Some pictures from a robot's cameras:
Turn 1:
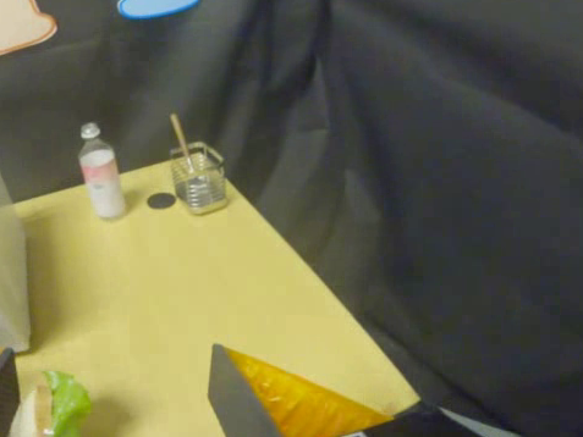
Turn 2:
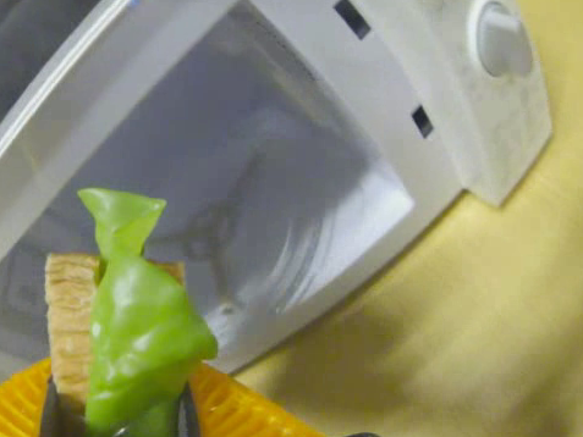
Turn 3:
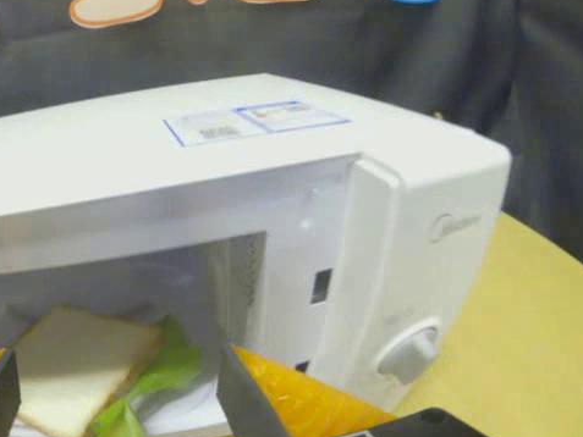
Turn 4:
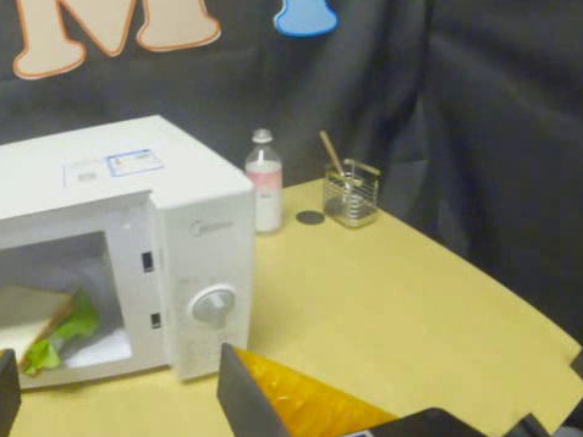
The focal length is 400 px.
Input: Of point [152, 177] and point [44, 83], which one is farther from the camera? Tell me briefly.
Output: point [44, 83]
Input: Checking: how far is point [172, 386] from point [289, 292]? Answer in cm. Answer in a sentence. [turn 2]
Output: I get 17.9 cm.
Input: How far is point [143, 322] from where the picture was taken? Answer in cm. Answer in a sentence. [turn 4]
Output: I'd estimate 35.1 cm.
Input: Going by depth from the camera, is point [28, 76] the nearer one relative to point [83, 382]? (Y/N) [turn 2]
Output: N
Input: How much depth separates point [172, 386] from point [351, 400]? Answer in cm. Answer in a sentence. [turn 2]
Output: I'd say 14.3 cm.
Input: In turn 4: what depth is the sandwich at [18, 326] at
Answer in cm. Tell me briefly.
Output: 31.9 cm, roughly.
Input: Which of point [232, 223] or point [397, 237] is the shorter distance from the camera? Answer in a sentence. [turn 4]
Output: The closer one is point [232, 223].
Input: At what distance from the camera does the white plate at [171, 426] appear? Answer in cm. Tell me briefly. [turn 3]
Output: 23.2 cm from the camera.
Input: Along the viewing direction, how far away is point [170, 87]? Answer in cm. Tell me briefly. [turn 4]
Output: Looks like 62.4 cm.
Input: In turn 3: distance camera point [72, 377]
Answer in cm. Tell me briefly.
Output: 21.3 cm or so.
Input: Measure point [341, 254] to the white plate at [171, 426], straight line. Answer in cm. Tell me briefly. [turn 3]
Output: About 17.8 cm, straight-line.
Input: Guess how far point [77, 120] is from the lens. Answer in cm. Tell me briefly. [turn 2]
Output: Approximately 12.5 cm.
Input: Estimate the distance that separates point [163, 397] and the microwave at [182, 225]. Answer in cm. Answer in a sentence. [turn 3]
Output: The distance is about 18.9 cm.
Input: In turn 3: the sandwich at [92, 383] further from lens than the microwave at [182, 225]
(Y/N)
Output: Y
